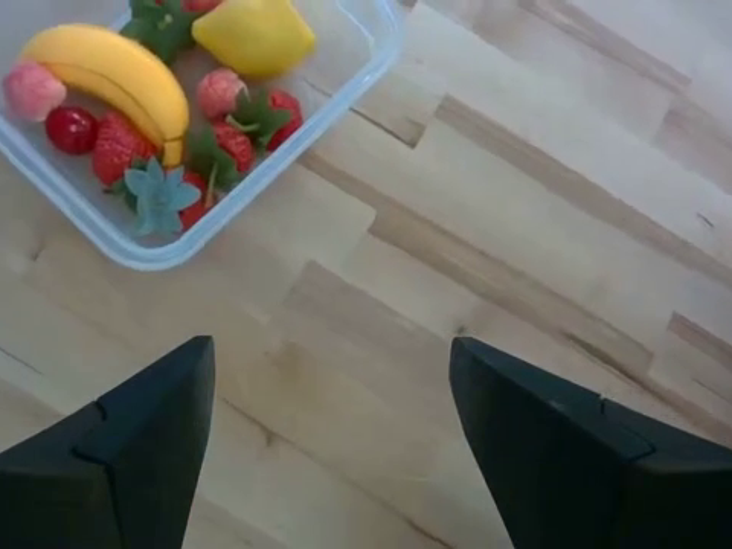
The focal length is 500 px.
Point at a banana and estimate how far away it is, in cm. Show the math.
Location: (104, 66)
Edge pixels: (50, 27), (187, 130)
Span in the image = sqrt((187 - 50)^2 + (130 - 27)^2) = 171 px
Real span ≈ 8.2 cm
Depth = focal length * real span / span in the image = 500 * 8.2 / 171 = 24.0 cm
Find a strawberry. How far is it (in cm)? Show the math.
Location: (124, 145)
Edge pixels: (92, 162), (136, 131)
Span in the image = sqrt((136 - 92)^2 + (162 - 131)^2) = 54 px
Real span ≈ 2.6 cm
Depth = focal length * real span / span in the image = 500 * 2.6 / 54 = 24.1 cm
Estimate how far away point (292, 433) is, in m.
0.259
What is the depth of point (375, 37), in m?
0.297
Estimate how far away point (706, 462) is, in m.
0.057
